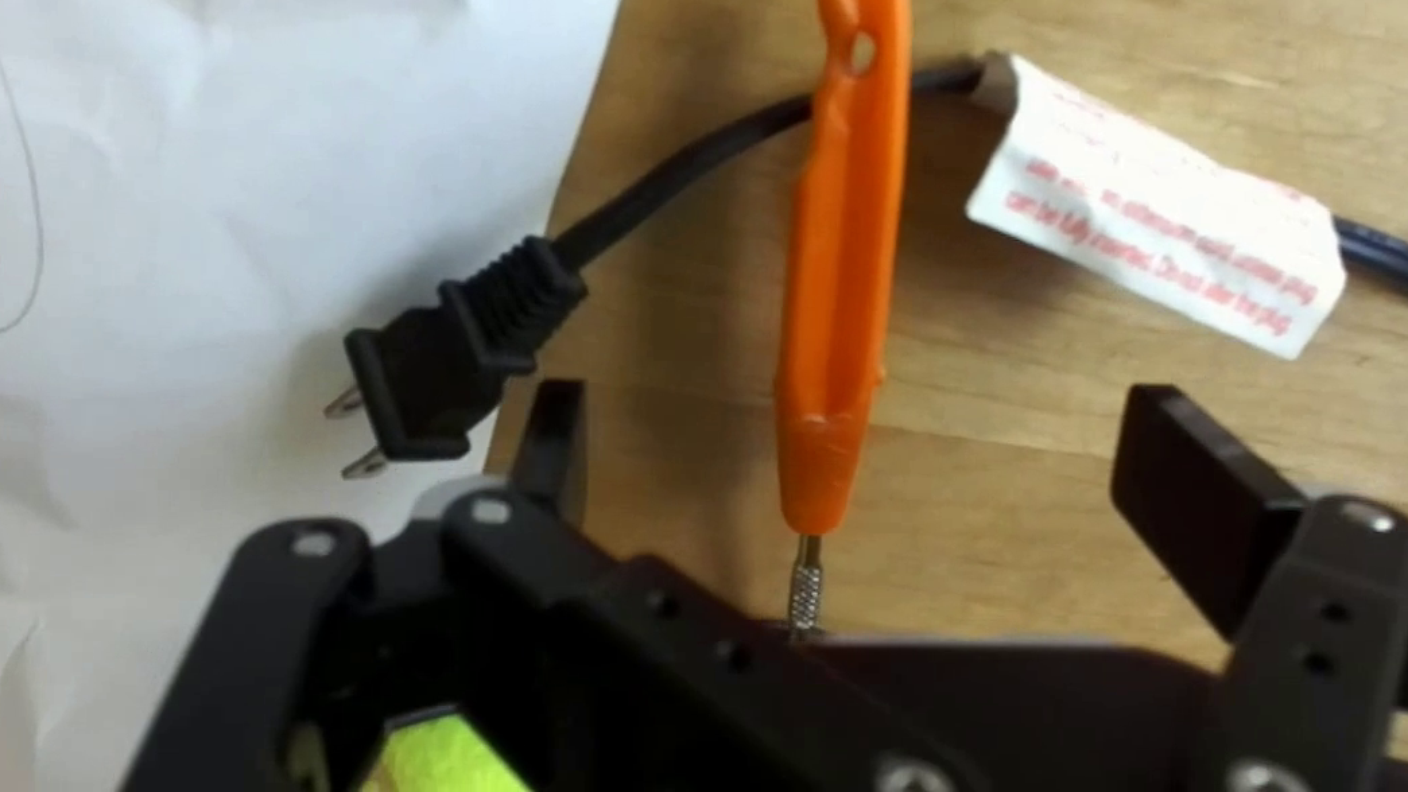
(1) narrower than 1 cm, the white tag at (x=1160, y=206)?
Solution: nope
